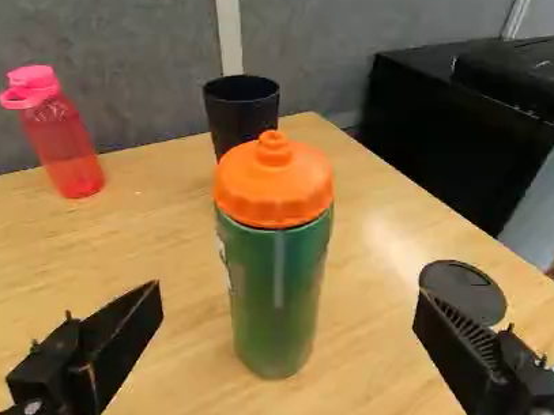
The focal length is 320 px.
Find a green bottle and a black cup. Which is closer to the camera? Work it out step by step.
Green bottle: at (278, 290), depth ≈ 20.3 cm
Black cup: at (238, 109), depth ≈ 34.4 cm
Depths: 20.3 < 34.4
Closer: green bottle
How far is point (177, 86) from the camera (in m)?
0.594
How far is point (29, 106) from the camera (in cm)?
37.0
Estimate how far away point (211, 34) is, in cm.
56.7
